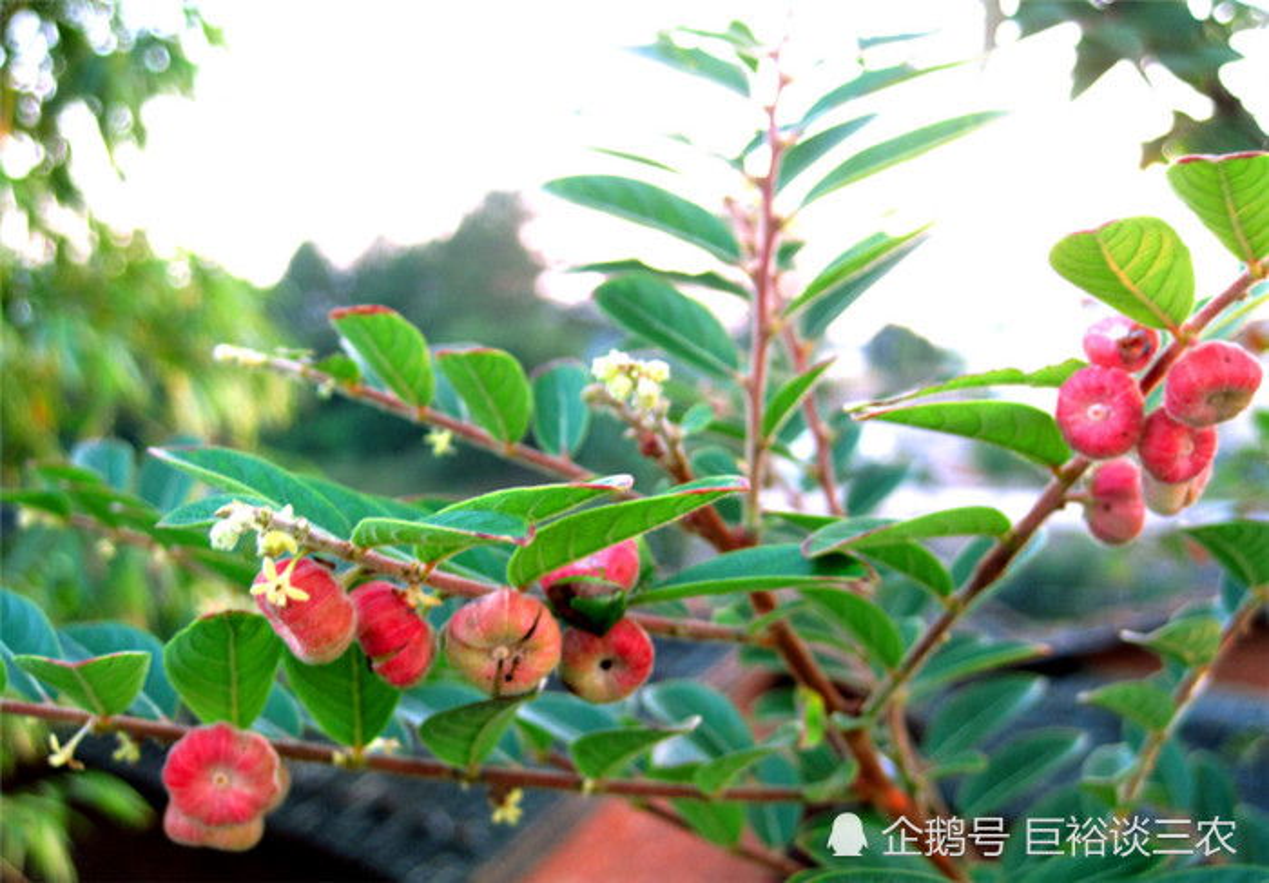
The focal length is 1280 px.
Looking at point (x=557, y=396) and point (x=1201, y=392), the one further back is point (x=557, y=396).
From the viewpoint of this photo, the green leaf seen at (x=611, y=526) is 140 mm away.
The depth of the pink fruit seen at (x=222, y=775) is 157 mm.
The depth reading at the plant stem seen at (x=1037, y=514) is 169 mm.
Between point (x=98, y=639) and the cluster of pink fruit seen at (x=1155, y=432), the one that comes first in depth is the cluster of pink fruit seen at (x=1155, y=432).
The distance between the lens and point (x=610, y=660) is 152 mm.
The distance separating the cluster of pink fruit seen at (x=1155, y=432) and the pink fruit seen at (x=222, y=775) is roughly 121 mm.
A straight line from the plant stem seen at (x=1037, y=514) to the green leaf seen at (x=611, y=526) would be 63 mm long.
